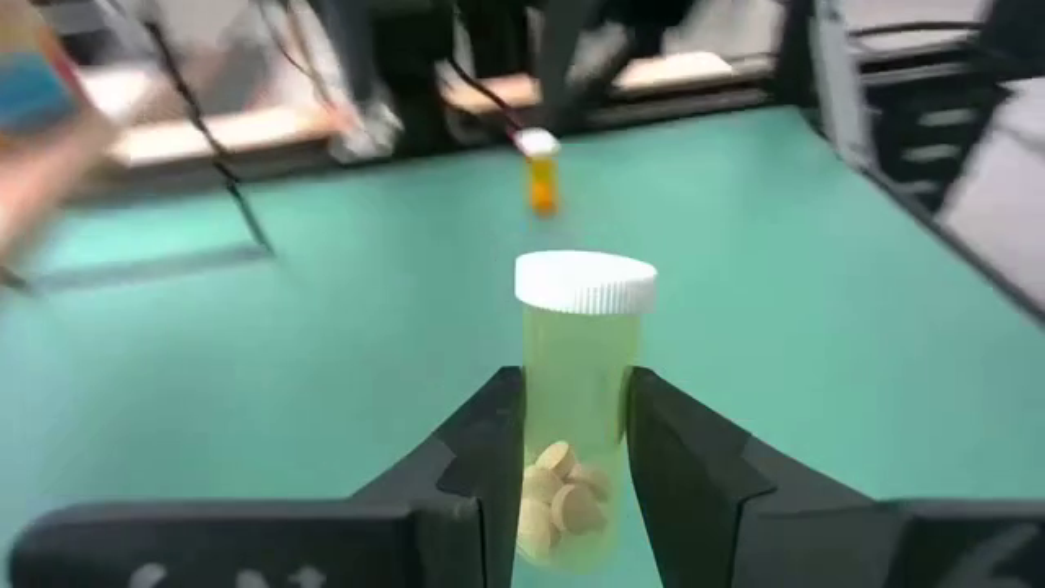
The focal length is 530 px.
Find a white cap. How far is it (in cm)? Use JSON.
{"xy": [578, 283], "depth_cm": 8.9}
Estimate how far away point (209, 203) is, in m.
0.48
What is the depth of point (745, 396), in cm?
29.6
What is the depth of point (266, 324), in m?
0.37
